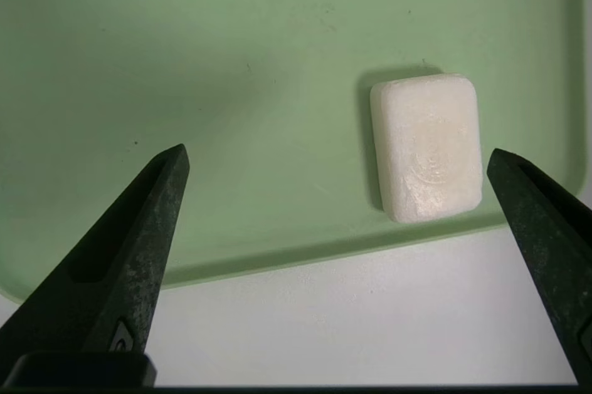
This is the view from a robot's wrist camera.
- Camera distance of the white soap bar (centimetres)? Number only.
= 23.5
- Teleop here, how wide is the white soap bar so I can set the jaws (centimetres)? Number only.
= 6.2
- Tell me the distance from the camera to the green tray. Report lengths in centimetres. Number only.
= 22.6
